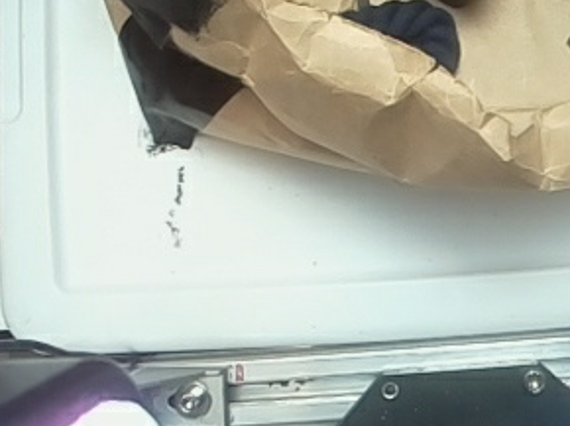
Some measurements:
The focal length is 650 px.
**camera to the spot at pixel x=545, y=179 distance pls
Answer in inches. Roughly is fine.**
Estimated at 8in.

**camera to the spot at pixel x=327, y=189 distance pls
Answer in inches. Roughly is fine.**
Estimated at 12in.

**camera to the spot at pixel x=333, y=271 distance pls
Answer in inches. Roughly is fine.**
Estimated at 12in.

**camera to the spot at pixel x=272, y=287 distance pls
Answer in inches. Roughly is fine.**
Estimated at 12in.

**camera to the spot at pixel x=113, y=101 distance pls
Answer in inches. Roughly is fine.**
Estimated at 12in.

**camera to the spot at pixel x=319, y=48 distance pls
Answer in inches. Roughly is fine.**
Estimated at 7in.

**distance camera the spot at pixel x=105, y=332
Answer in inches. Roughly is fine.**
The camera is 12in from the spot at pixel x=105, y=332.

